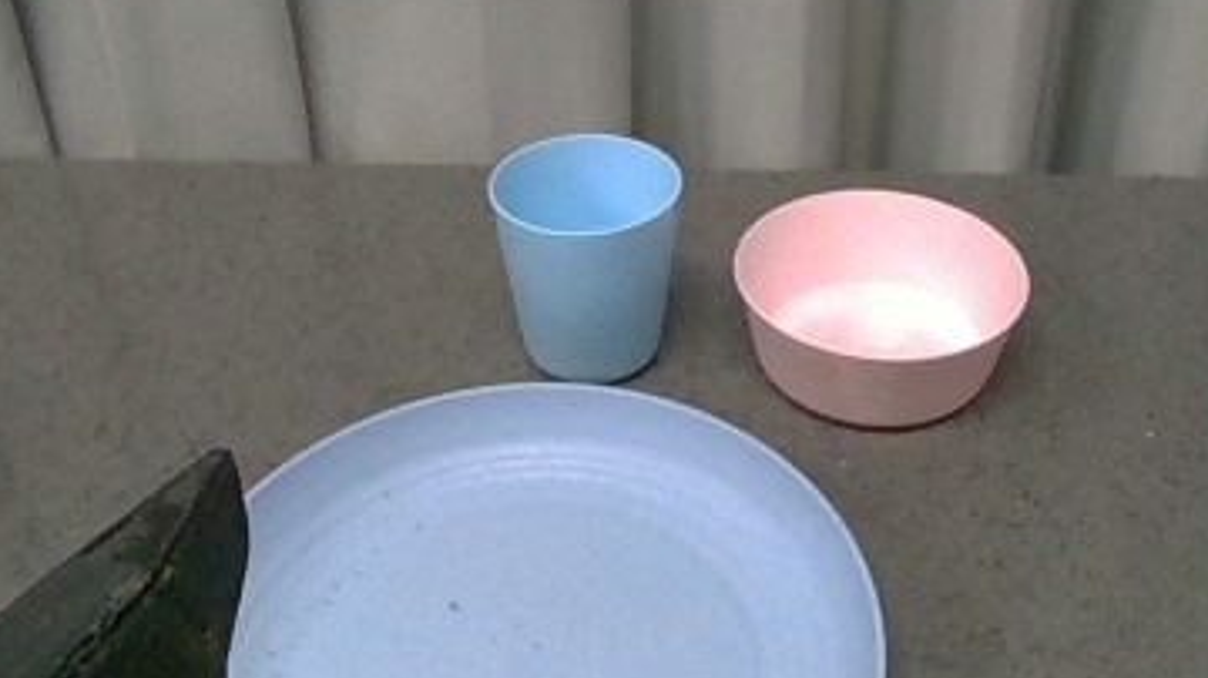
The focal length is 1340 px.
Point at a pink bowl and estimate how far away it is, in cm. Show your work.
Position in the image: (884, 300)
Opposite edges: (749, 308), (1021, 308)
Size in pixels = 1021 - 749 = 272 px
Real size: about 11.2 cm
Depth = focal length * real size / size in pixels = 1340 * 11.2 / 272 = 55.2 cm
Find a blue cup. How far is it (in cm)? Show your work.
Position in the image: (585, 203)
Opposite edges: (505, 258), (669, 258)
Size in pixels = 669 - 505 = 164 px
Real size: about 6.4 cm
Depth = focal length * real size / size in pixels = 1340 * 6.4 / 164 = 52.3 cm
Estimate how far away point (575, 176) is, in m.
0.567
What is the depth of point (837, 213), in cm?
59.5
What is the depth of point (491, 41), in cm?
66.9
